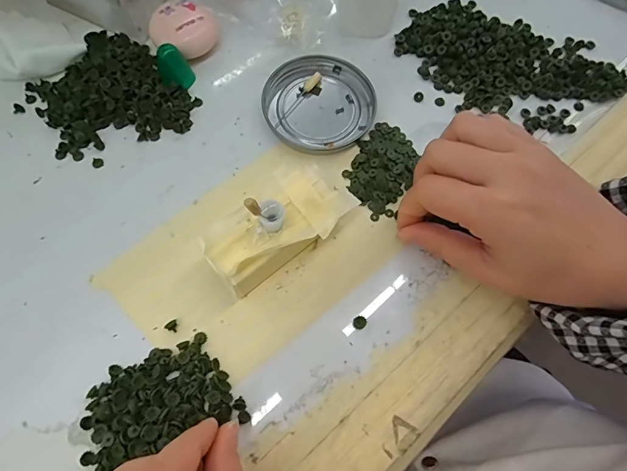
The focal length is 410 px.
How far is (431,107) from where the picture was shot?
0.994 feet

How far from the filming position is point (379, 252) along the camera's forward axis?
26.0 centimetres

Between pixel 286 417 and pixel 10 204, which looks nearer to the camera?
pixel 286 417

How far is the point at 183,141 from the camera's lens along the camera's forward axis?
285 mm

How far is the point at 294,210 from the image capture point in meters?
0.234

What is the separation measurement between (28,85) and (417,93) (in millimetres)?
280

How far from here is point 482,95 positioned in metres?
0.301

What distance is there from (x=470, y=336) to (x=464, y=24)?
23.2 cm

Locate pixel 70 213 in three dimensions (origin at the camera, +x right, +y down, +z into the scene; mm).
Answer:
(-157, -14, 264)

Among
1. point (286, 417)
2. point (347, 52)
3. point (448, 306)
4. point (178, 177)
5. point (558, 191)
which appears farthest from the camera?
point (347, 52)

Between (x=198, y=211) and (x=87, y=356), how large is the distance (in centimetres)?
10.6

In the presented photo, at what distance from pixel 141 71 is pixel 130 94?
0.077ft

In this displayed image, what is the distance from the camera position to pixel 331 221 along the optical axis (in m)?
0.229

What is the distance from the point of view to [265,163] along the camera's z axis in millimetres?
280

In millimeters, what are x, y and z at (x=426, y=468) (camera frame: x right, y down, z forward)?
(77, 160, 280)

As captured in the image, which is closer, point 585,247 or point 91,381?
point 585,247

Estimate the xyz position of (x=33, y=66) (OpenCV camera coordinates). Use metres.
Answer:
(-0.194, -0.117, 0.283)

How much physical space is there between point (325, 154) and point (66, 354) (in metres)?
0.201

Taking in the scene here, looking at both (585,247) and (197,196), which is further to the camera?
(197,196)

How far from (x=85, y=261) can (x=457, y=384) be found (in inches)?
9.27

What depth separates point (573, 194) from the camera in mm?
201

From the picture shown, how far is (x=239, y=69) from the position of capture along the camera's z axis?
0.995 ft

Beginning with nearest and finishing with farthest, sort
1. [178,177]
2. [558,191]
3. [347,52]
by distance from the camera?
1. [558,191]
2. [178,177]
3. [347,52]
